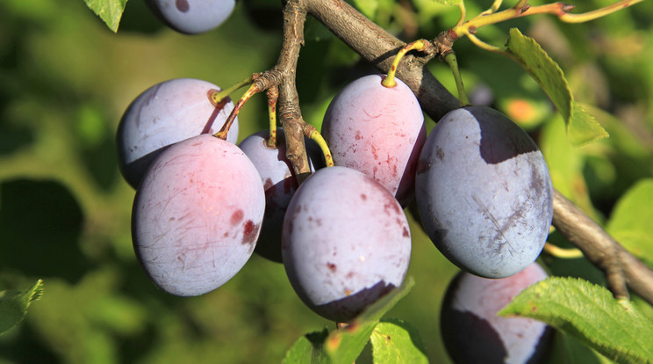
<question>Give me the width of the ripe purple plum at <484, 192>, please.</question>
<answer>about 3.6 cm</answer>
<question>In the real world, how wide is the plum stem at <272, 114>?</question>
<answer>about 0.2 cm</answer>
<question>If you measured the plum stem at <272, 114> with a tape, what would you get along its longest side?</question>
<answer>about 1.7 cm</answer>
<question>Where along the depth axis is the ripe purple plum at <484, 192>, counting from the camera?</question>
<answer>about 20.6 cm</answer>
